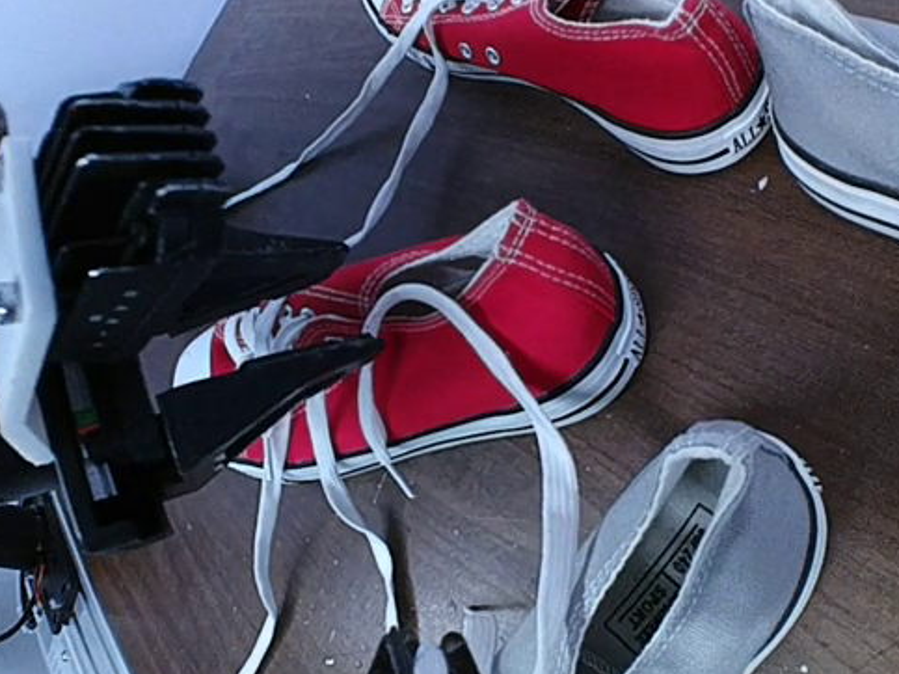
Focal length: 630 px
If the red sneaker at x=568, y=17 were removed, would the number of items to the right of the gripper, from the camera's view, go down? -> Yes
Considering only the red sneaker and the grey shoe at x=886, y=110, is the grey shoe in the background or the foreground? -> The foreground
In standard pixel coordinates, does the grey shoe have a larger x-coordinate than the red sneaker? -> Yes
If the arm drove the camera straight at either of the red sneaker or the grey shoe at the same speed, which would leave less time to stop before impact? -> The grey shoe
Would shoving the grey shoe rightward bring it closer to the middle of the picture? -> No
